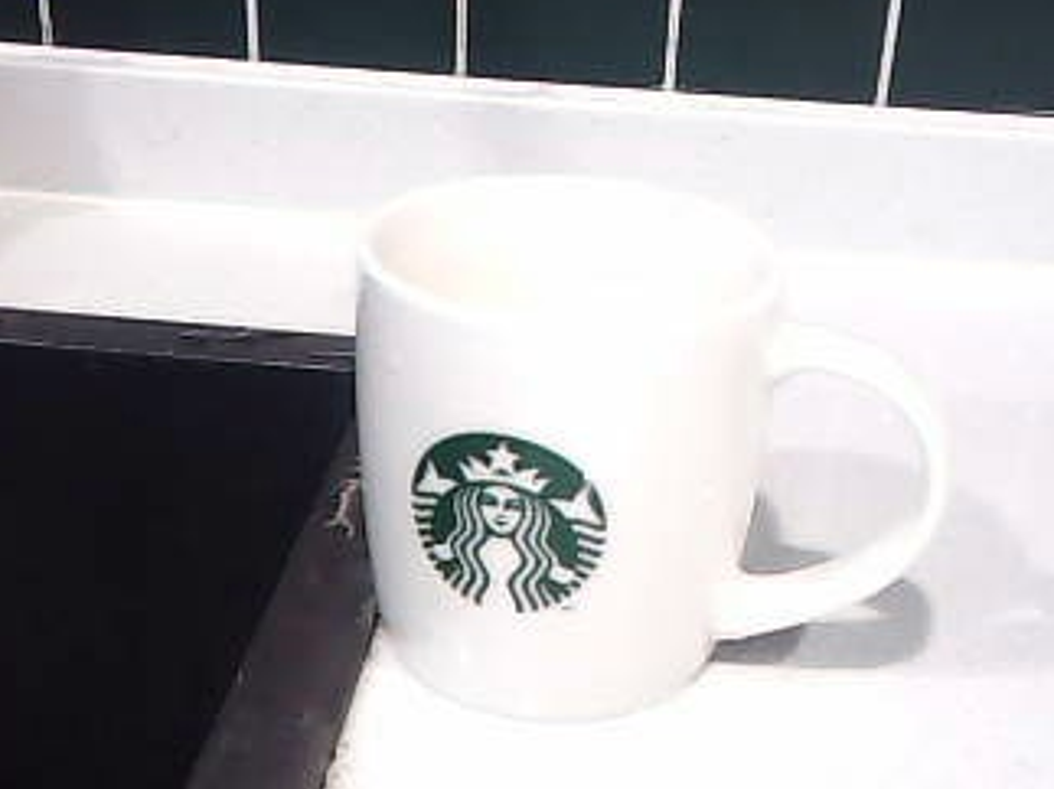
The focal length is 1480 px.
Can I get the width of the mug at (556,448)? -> It's about 0.116 m across.
